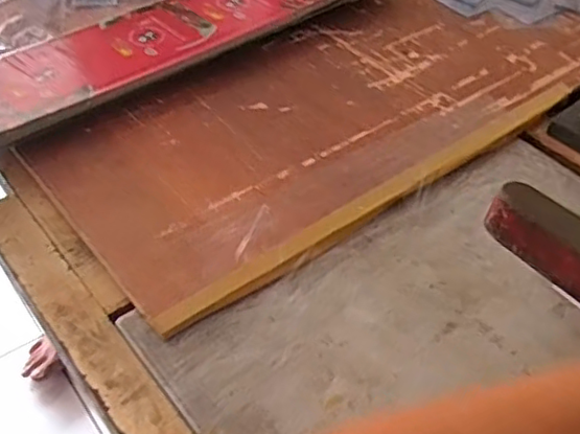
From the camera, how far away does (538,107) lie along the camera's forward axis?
0.638 meters

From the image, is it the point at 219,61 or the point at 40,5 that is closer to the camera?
the point at 219,61

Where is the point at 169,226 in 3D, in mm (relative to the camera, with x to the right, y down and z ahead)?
(-90, 7, 486)

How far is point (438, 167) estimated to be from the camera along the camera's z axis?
56.8 centimetres

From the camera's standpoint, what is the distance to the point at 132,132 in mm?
562

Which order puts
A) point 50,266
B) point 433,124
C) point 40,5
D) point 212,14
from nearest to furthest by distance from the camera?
point 50,266 < point 433,124 < point 212,14 < point 40,5

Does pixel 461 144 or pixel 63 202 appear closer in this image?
pixel 63 202

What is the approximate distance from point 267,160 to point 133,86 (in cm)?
14.7

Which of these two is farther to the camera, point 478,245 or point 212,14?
point 212,14

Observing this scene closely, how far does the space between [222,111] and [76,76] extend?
13.3cm

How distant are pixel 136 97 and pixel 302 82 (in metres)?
0.163

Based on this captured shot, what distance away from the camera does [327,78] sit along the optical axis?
642mm

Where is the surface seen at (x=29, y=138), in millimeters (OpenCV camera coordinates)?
(-216, -65, 531)

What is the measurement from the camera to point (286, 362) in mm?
430

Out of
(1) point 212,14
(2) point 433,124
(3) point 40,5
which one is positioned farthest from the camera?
(3) point 40,5

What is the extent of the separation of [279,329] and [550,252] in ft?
0.589

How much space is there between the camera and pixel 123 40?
616mm

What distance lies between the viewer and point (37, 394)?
1369 millimetres

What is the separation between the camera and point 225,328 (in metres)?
0.440

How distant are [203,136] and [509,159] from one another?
0.274 metres

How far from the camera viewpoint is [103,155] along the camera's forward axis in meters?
0.543

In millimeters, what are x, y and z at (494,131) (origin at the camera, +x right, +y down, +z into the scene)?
(187, -79, 608)

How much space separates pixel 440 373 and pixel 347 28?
424mm
